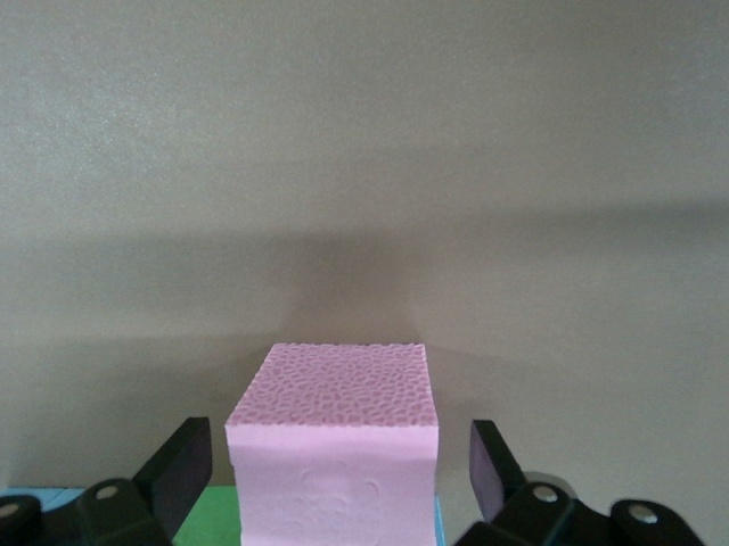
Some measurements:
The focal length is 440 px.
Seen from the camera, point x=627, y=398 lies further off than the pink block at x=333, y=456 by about 2.2 in.
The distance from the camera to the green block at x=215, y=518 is 6.9 in.
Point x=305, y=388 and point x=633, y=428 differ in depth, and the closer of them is point x=305, y=388.
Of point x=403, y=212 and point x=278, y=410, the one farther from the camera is point x=403, y=212.
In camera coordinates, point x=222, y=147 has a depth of 6.3 in.
